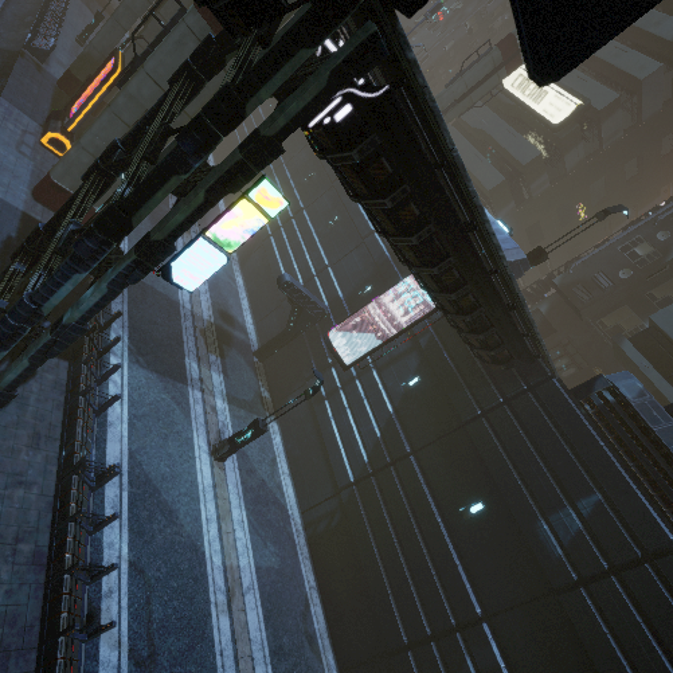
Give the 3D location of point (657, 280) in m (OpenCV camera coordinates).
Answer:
(19.44, -3.33, 26.95)

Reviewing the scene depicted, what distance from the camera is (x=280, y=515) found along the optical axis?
58.0ft

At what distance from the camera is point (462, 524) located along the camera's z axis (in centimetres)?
1517

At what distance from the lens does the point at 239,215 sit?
8.96m

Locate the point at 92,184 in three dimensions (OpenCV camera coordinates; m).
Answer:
(-5.57, -3.42, 9.81)

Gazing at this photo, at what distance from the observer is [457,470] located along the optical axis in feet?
52.8

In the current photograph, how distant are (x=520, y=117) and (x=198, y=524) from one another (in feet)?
134

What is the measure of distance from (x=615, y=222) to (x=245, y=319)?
3820 cm

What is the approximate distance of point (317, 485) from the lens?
19108 millimetres

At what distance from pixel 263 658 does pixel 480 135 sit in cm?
4163

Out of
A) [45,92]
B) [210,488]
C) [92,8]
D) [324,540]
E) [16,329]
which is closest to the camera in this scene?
[16,329]

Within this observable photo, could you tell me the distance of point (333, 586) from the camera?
16690 mm

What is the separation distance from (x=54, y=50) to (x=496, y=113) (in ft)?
114

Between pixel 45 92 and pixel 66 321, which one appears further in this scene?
pixel 45 92

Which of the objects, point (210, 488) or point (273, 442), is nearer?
point (210, 488)

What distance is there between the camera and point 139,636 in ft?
33.5

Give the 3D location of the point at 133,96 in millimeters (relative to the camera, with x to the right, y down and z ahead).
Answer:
(-7013, -8233, 15091)

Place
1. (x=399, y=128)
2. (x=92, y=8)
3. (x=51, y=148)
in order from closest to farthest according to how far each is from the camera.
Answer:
(x=399, y=128)
(x=51, y=148)
(x=92, y=8)

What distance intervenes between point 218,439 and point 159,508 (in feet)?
14.5

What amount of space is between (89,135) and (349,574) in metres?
19.1

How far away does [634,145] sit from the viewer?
36.7 meters

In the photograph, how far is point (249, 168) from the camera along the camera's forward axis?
26.9 feet

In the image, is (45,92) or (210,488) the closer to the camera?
(210,488)
